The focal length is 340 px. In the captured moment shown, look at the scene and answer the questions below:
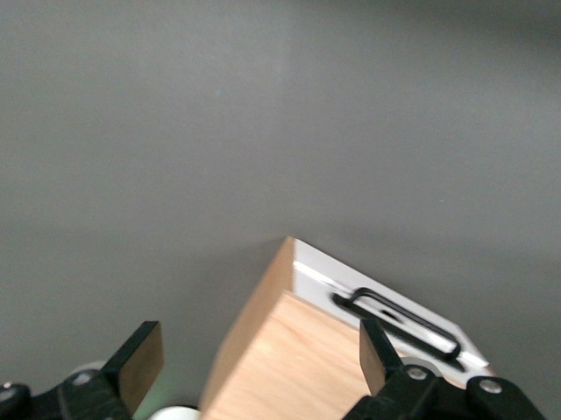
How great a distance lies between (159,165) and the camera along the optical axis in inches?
21.79

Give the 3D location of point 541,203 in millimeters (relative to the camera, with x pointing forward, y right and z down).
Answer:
(545, 418, -17)

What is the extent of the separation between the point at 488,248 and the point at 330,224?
27.0 centimetres

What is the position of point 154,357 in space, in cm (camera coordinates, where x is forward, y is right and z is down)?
(14.4, -5.5, 6.2)

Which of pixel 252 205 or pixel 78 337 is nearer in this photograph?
pixel 252 205

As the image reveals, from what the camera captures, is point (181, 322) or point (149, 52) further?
point (181, 322)

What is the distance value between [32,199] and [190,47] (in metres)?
0.374

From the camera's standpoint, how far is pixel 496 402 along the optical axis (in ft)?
0.296

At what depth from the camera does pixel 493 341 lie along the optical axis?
0.610 metres

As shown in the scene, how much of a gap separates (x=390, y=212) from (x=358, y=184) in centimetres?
7.2

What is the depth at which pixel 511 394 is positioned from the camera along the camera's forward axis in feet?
0.306

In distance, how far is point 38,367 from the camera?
0.662 m

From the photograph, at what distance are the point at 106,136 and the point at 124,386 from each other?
51.9 cm

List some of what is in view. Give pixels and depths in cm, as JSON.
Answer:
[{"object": "handle", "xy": [415, 318], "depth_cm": 42.9}]

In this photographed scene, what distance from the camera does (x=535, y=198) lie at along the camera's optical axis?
543 millimetres

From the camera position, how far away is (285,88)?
517 mm

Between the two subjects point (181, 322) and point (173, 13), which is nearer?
point (173, 13)

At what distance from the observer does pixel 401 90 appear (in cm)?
51.2
